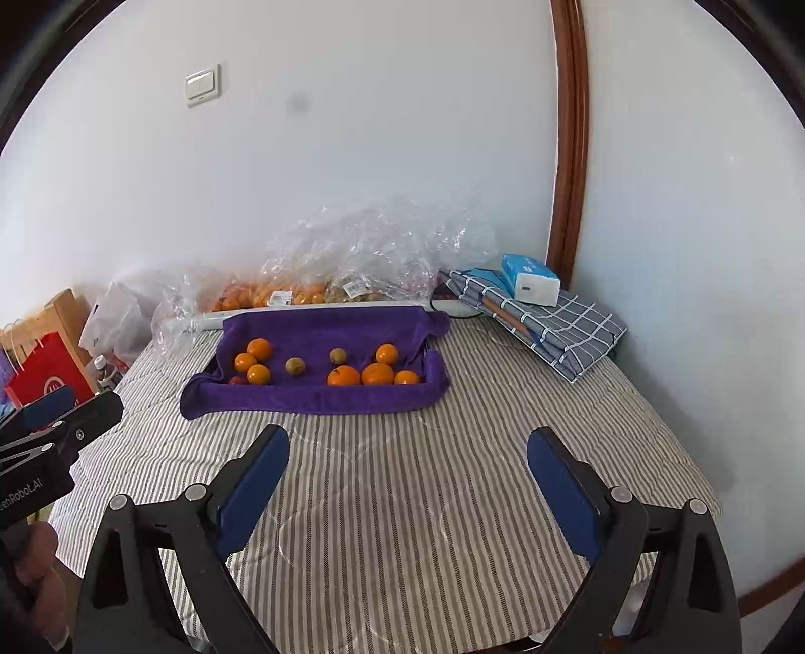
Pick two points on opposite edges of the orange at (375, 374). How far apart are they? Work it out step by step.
Actual span ≈ 4.0 cm
Endpoints: (361, 374), (394, 374)
Apparent span = 394 - 361 = 33 px
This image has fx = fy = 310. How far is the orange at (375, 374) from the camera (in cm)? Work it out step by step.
Depth = focal length · actual span / apparent span = 310 · 4.0 / 33 = 37.6 cm
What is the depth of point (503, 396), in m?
0.393
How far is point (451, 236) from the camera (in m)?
0.464
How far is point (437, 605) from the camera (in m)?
0.184
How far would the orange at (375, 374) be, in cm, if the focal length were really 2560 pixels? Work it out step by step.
Depth = focal length · actual span / apparent span = 2560 · 4.0 / 33 = 310.3 cm
